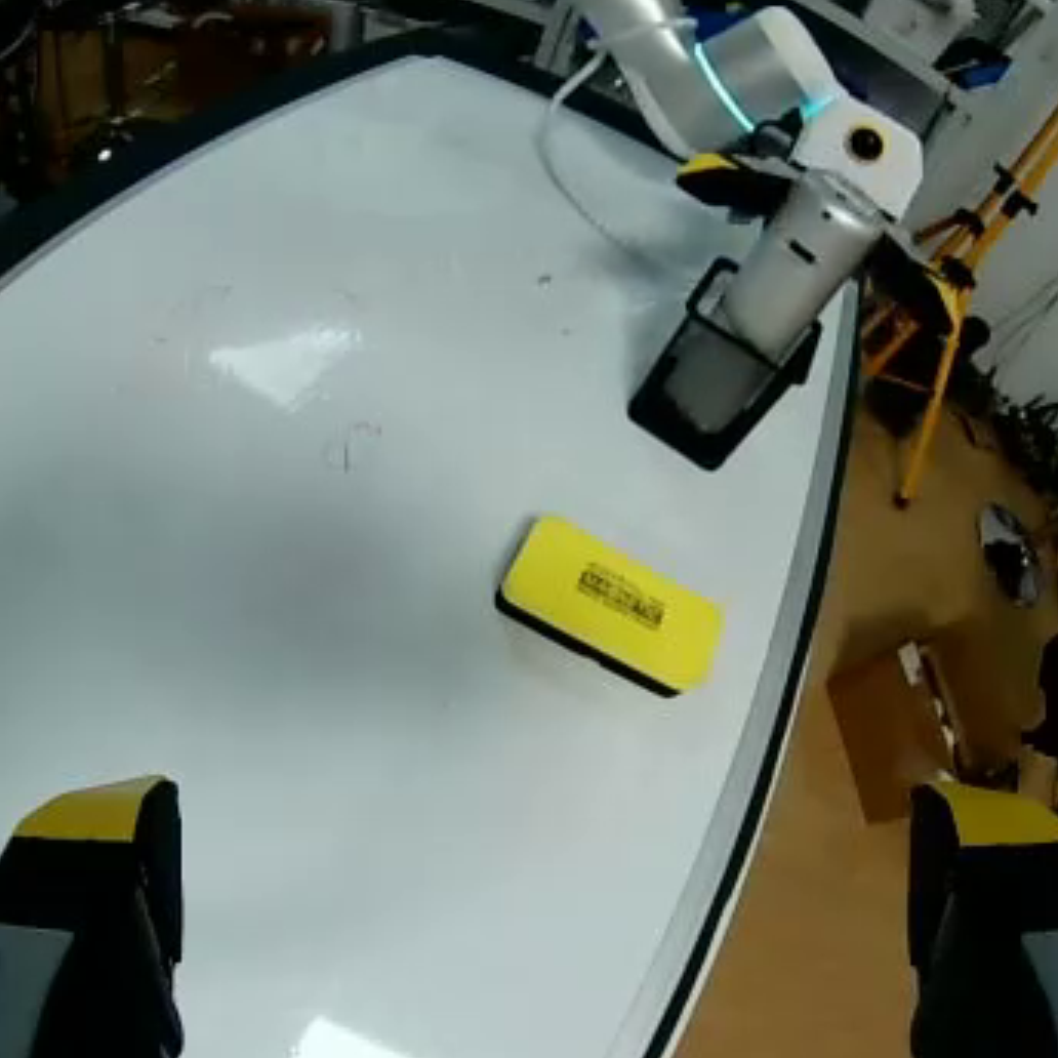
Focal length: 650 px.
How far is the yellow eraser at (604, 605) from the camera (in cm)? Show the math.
Real span ≈ 11.0 cm
Endpoints: (518, 557), (709, 664)
Span in the image = √((709 - 518)² + (664 - 557)²) = 219 px
Distance = focal length × real span / span in the image = 650 × 11.0 / 219 = 32.6 cm
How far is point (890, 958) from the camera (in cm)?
99.8
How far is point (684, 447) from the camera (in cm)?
40.7
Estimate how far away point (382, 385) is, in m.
0.370
